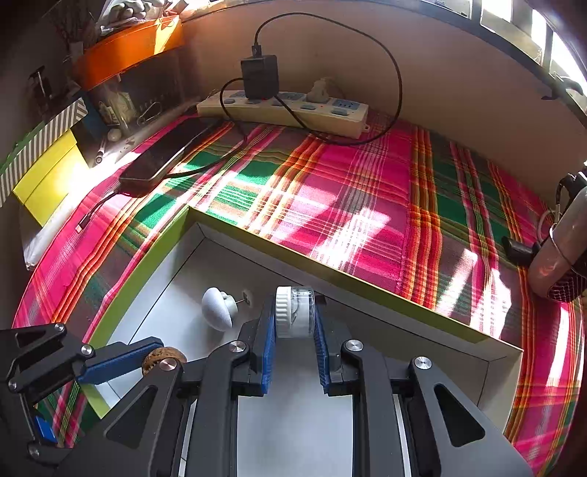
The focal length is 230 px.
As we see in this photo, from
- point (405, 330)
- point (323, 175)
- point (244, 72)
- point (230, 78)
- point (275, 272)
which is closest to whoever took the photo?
point (405, 330)

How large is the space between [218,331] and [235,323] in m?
0.012

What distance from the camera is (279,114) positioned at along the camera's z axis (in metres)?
0.258

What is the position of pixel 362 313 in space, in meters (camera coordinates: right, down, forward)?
(0.043, 0.041, 0.130)

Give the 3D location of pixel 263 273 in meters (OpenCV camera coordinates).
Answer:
(-0.018, 0.018, 0.148)

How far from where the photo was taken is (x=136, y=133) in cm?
31.6

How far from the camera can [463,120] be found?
23.7 centimetres

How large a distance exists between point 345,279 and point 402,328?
0.179 feet

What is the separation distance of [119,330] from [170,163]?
183mm

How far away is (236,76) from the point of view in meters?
0.343

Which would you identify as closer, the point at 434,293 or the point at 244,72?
the point at 434,293

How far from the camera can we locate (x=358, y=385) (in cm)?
6.2

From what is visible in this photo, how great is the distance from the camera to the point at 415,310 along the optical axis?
0.329ft

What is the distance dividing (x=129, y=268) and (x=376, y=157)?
26.9 cm

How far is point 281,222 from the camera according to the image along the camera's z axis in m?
0.174

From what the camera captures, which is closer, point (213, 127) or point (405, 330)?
point (405, 330)

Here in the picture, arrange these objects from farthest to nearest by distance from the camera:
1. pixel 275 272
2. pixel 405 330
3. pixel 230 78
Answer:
pixel 230 78, pixel 275 272, pixel 405 330

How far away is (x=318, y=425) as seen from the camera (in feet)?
0.313

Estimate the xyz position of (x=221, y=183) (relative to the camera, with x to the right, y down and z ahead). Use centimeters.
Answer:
(-6.8, -6.0, 20.3)

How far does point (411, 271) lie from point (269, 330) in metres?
0.115

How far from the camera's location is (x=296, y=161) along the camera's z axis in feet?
0.718

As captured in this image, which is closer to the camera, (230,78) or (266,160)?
(266,160)

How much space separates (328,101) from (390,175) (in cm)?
14.7
